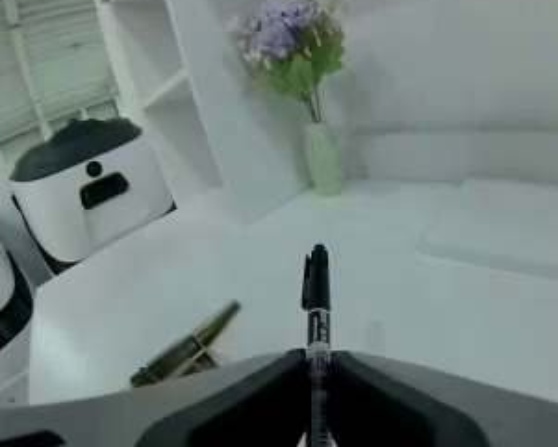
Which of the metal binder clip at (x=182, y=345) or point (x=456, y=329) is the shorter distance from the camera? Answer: point (x=456, y=329)
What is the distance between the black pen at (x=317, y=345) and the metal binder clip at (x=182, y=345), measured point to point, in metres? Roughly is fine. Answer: 0.15 m
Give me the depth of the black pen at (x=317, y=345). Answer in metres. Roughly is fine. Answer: 0.11 m
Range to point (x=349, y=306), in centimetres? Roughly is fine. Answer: 24 cm
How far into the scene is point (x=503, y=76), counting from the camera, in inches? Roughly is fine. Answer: 11 in
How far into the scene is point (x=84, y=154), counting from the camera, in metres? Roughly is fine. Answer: 0.83 m
